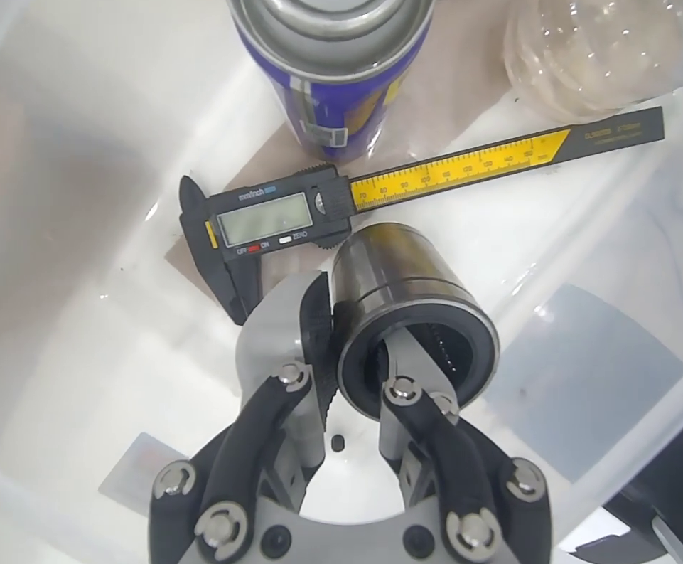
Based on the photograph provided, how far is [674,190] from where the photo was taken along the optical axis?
17.2cm

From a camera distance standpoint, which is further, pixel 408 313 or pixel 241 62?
pixel 241 62

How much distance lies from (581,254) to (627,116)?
69mm

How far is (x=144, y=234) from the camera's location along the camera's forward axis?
0.171 m

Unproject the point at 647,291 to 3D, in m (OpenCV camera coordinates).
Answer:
(0.173, 0.005, 0.182)

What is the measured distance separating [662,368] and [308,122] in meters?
0.244

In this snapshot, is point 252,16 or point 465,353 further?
point 465,353

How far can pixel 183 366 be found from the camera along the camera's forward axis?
0.183 metres

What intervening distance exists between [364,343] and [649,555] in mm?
1117

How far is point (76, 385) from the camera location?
0.184 m

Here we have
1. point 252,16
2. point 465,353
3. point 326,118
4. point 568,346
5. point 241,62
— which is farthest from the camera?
point 568,346

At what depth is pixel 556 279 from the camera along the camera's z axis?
18.0 cm

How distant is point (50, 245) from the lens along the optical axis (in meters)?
0.169

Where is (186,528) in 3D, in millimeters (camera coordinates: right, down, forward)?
(-30, 48, 62)

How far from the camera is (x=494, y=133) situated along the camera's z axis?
6.54 inches

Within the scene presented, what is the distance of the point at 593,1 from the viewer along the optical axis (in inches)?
4.01

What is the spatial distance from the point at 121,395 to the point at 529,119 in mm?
259
